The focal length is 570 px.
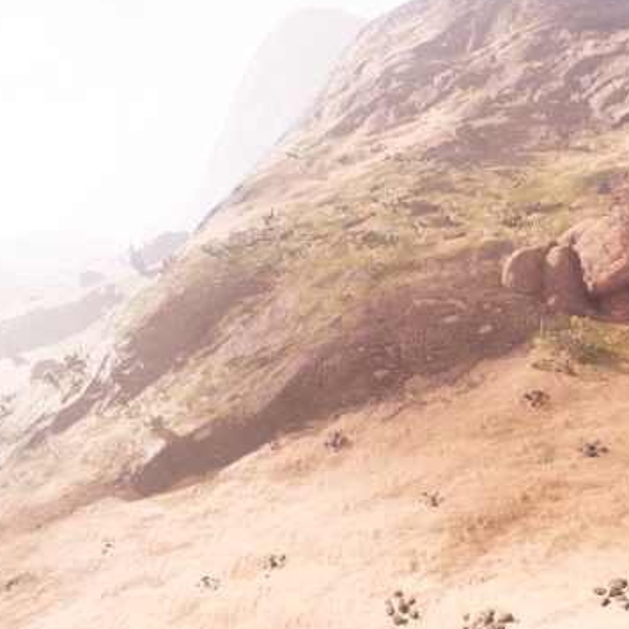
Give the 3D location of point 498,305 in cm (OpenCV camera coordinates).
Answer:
(603, -39, 1915)

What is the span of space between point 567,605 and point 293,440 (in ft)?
30.9

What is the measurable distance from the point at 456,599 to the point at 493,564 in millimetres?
1059

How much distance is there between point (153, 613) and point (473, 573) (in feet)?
21.2

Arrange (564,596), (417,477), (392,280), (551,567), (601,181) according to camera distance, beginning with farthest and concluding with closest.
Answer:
(601,181) > (392,280) > (417,477) > (551,567) > (564,596)

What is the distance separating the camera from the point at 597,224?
63.6ft

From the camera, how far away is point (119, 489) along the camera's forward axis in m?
17.4

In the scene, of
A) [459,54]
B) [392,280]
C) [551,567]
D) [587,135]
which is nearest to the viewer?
[551,567]

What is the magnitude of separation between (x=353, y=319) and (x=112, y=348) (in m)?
10.4

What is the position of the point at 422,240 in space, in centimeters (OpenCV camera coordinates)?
(434, -312, 2312)

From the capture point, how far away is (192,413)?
18.9 m

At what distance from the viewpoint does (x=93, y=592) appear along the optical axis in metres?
13.3

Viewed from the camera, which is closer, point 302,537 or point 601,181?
point 302,537

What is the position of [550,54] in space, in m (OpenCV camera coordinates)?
(16.23, -18.14, 38.49)

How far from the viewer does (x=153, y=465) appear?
17720mm

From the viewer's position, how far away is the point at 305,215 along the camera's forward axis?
28111mm

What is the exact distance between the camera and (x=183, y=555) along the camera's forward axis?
13.8 metres

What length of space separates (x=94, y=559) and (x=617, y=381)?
1415cm

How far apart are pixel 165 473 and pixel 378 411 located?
264 inches

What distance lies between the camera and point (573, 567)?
10032mm

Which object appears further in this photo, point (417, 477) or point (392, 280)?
point (392, 280)

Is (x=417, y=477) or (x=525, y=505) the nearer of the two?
(x=525, y=505)

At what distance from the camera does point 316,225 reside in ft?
87.8
